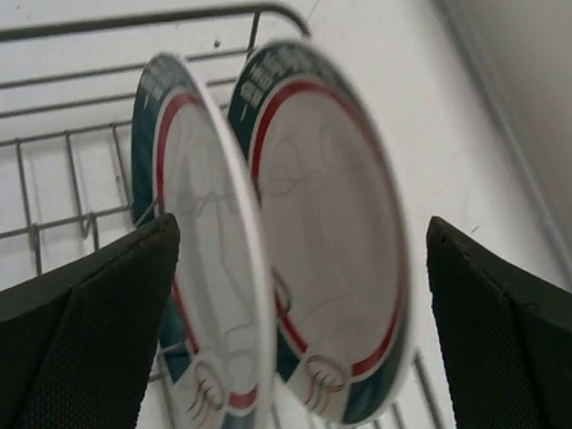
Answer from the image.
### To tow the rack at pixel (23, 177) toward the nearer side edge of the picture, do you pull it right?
No.

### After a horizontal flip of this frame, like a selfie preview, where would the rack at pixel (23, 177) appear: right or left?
Right.

